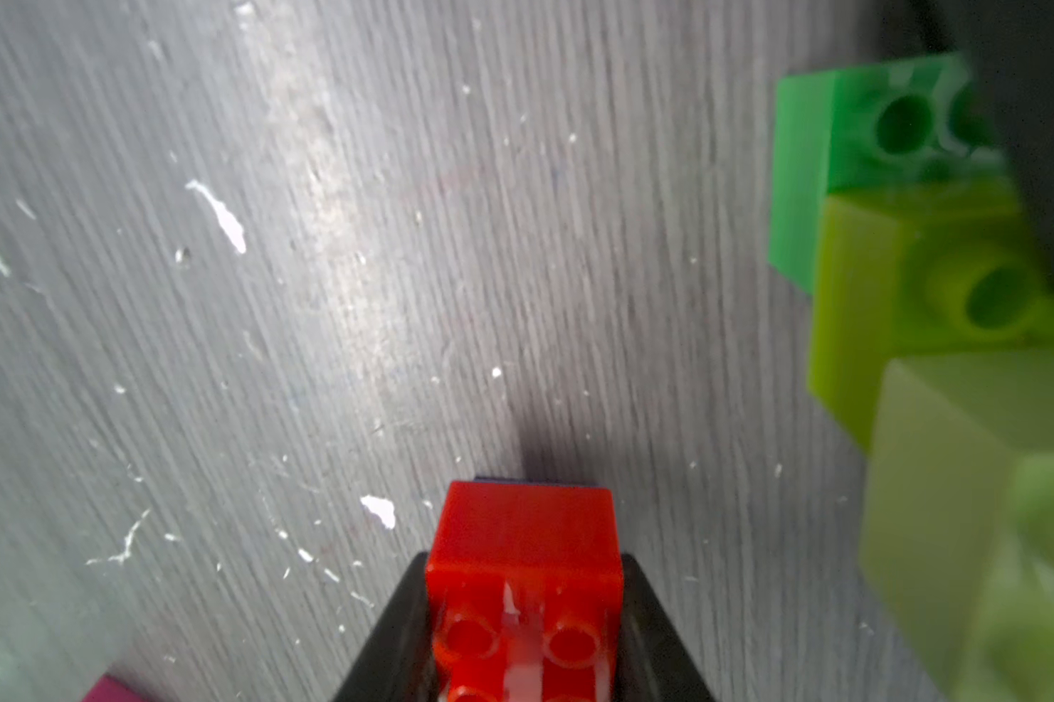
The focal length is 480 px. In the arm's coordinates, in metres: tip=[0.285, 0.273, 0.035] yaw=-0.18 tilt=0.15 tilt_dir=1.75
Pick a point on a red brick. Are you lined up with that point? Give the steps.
Red brick: pixel (530, 516)
Spot straight below the gripper: (544, 577)
Error right in the image ≈ -0.003 m
Error up in the image ≈ 0.016 m
Image right, in the arm's axes = (cos(yaw), sin(yaw)) = (cos(-0.18), sin(-0.18)) = (0.984, -0.179)
Image up, in the arm's axes = (-sin(yaw), cos(yaw)) = (0.179, 0.984)
Move = error right × image right + error up × image up = -0.003 × (0.984, -0.179) + 0.016 × (0.179, 0.984) = (0.000, 0.016) m
Goal = tip + move = (0.285, 0.273) + (0.000, 0.016) = (0.285, 0.289) m
Length of the move = √(0.000² + 0.016²) = 0.016 m
Lined up (within 0.02 m)? 0.016 < 0.02, so yes
